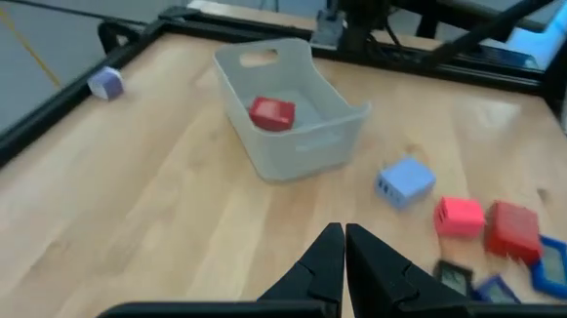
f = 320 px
1. To get my fingers lined up with the pink block near (460,215), which way and how far do I move sideways?
My estimate is 5.6 in to the right.
2. To point directly at the red block near (511,233), which way does the arm need to shift in the wrist camera view, upward or downward?
The answer is down.
3. how much do we shift the wrist sideways to center the fingers on the red block near (511,233)
Just about 7.6 in to the right.
